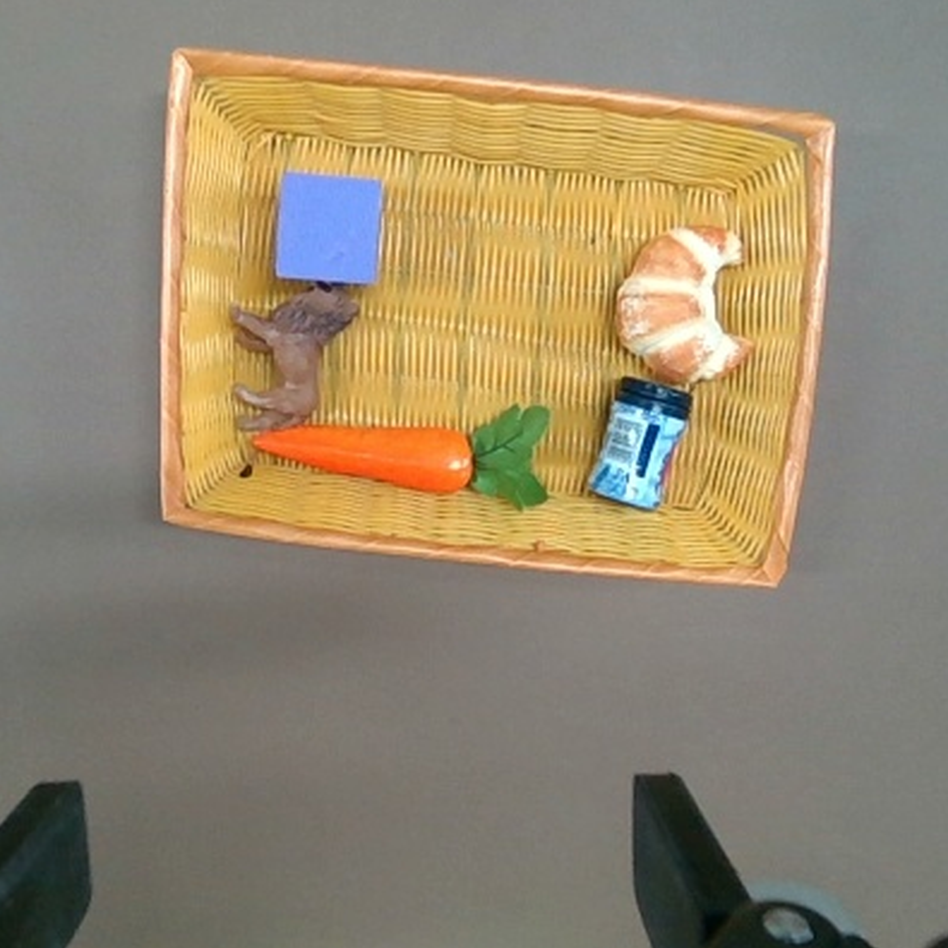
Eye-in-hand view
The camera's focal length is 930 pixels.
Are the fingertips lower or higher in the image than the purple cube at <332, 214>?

Lower

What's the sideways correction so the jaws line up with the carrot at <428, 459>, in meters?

0.017 meters right

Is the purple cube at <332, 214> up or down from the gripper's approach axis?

Up

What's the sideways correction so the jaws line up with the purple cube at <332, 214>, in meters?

0.040 meters left

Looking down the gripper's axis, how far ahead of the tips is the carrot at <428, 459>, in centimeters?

Approximately 43.5 centimeters

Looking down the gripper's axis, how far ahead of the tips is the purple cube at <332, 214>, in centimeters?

Approximately 40.0 centimeters

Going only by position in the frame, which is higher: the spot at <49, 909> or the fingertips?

The fingertips

